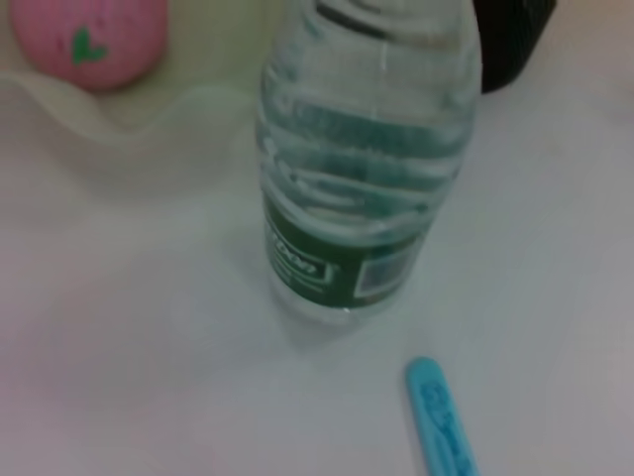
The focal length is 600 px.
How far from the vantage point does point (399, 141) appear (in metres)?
0.143

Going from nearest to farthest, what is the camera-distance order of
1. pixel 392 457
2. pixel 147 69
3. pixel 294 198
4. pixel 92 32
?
pixel 294 198 < pixel 392 457 < pixel 92 32 < pixel 147 69

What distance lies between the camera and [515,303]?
10.16 inches

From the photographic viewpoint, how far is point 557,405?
23.9cm

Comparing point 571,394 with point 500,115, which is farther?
point 500,115

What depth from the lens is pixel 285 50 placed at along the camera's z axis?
14.2cm

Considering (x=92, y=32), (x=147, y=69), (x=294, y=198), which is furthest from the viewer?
(x=147, y=69)

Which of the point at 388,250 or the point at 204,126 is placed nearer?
the point at 388,250

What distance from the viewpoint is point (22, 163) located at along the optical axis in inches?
10.94

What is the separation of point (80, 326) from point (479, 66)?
18.3 centimetres

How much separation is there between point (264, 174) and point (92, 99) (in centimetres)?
14.8

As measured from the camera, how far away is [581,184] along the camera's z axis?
0.287 metres

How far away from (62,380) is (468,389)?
0.520ft

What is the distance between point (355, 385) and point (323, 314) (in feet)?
0.107

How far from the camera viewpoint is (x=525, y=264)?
26.7 cm

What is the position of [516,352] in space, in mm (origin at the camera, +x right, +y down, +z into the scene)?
(85, 46, 249)

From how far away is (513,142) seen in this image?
0.296 meters

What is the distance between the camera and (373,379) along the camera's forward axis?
0.241 metres

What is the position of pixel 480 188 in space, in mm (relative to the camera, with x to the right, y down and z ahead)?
(80, -24, 283)

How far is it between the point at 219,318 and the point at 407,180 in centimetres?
12.3

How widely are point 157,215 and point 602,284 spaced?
19.7 cm

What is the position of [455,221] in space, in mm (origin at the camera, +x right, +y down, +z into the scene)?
(66, -8, 275)

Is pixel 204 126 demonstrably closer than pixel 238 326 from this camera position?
No
